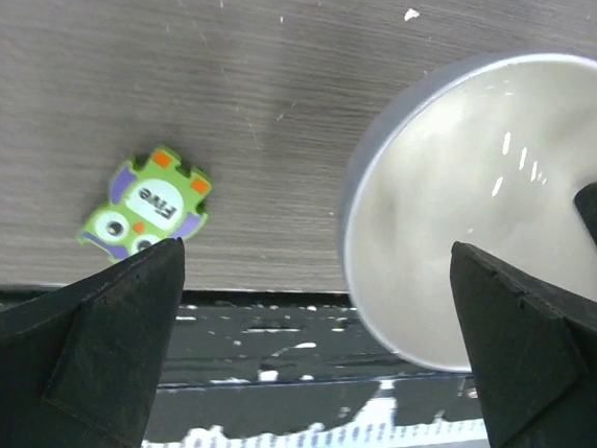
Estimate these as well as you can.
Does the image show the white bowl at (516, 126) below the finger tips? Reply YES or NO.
NO.
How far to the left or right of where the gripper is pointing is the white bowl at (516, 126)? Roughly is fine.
That's 8 cm to the right.
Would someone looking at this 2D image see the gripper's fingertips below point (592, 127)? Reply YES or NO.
YES.
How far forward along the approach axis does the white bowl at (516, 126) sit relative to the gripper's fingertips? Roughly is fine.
Looks like 5 cm.
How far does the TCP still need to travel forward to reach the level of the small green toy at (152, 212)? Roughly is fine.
7 cm or so.
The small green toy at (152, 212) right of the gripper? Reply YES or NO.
NO
